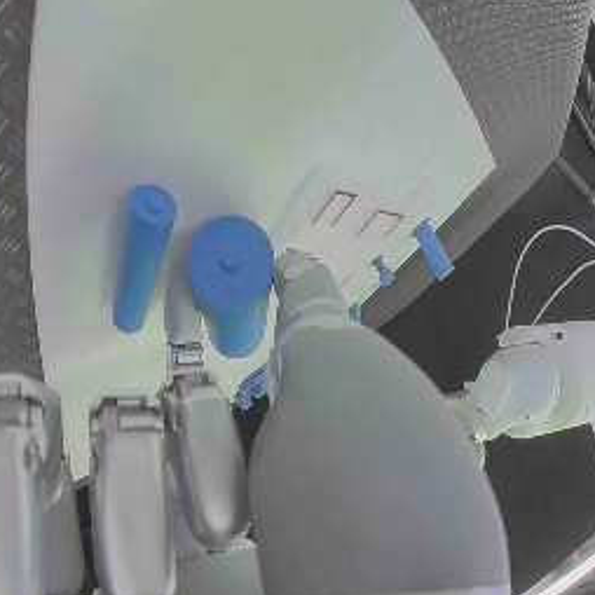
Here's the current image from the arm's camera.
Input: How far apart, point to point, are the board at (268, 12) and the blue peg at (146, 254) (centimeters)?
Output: about 6.5 cm
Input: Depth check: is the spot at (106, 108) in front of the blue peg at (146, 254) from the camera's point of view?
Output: yes
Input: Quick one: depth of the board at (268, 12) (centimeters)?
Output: about 7.3 cm
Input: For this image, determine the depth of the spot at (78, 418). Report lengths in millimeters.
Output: about 164 mm
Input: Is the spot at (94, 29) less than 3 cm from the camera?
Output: no
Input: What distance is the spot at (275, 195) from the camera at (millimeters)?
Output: about 134 mm
